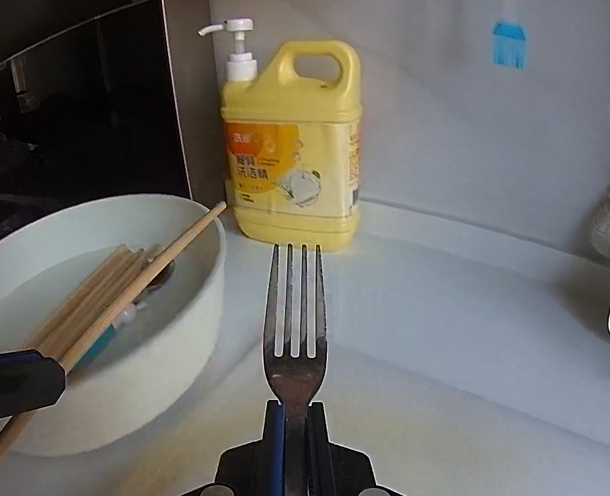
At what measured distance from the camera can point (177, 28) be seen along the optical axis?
410mm

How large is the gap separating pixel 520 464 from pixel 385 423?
94 millimetres

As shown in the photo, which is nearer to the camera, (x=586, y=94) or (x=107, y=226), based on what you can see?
(x=586, y=94)

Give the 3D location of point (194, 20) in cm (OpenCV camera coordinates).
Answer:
(-12.6, -27.8, 43.1)

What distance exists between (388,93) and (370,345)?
261mm

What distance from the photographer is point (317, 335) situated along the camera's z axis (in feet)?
0.49

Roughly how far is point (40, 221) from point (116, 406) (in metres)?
0.28

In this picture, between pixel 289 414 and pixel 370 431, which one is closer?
pixel 289 414

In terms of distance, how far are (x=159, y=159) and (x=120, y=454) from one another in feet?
1.20

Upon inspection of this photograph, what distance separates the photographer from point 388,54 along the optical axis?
1.287 ft

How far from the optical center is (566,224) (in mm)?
374

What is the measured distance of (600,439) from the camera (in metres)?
0.22

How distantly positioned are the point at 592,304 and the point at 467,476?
0.28 meters

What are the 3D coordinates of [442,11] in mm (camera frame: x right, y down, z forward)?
(133, -238, 344)

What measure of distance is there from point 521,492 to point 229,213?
1.532 feet

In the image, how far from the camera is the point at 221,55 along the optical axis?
0.47m

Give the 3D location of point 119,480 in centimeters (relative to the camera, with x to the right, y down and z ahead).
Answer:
(-12.0, 14.4, 21.4)

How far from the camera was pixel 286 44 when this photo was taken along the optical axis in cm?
36.4

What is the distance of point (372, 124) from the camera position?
1.436 feet

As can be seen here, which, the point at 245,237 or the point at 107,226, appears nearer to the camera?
the point at 107,226

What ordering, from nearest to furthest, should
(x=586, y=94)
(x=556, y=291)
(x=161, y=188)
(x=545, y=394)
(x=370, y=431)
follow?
(x=370, y=431), (x=545, y=394), (x=586, y=94), (x=556, y=291), (x=161, y=188)

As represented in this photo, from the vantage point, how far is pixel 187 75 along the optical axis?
44.5cm

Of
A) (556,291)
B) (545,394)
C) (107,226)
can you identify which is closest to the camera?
(545,394)
